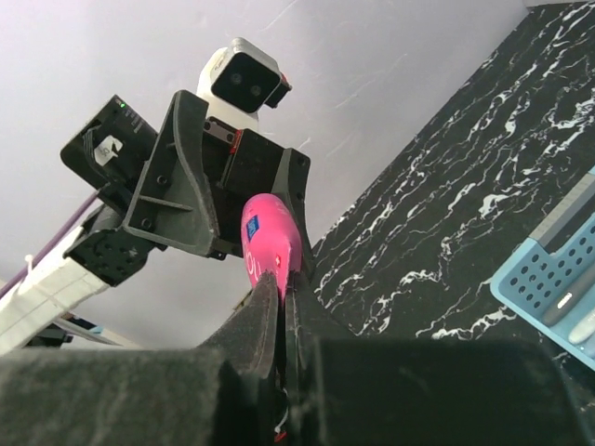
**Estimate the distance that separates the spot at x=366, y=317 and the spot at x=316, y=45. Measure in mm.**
465 mm.

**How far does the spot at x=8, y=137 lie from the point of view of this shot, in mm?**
641 mm.

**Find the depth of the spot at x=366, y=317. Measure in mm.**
601 mm.

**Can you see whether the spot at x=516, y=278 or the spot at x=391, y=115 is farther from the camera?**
The spot at x=391, y=115.

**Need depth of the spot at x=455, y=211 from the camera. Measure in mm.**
591 mm.

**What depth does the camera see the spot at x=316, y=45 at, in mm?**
702 mm.

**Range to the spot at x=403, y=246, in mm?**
626 mm.

